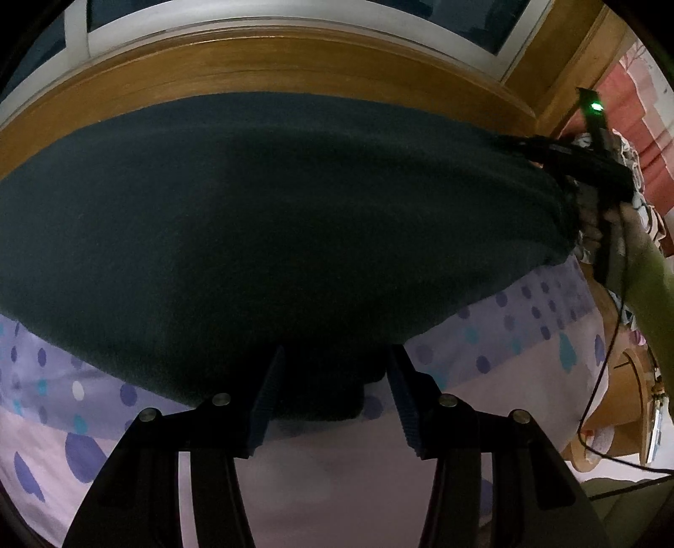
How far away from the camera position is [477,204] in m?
0.177

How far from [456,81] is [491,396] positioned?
0.353 m

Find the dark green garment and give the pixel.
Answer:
(270, 236)

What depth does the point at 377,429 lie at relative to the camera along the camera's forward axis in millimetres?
114

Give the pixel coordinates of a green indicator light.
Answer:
(595, 106)

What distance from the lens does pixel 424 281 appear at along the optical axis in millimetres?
137

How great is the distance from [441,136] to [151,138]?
0.257 m

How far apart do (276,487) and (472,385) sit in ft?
0.408

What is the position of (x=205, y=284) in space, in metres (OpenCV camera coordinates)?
(-0.062, 0.000, 0.111)

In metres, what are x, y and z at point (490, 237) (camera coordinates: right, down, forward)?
(0.114, -0.035, 0.166)

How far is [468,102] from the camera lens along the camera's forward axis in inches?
10.30

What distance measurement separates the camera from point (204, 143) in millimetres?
143

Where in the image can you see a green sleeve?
(649, 291)

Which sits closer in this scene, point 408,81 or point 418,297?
point 418,297

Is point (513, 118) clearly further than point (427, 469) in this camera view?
Yes

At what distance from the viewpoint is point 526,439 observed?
0.053 metres

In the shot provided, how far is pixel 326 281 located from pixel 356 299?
1.7 cm

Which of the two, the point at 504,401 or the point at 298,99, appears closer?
the point at 504,401

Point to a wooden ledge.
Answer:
(261, 63)

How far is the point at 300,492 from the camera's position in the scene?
0.093 m

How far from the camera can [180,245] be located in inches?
4.52
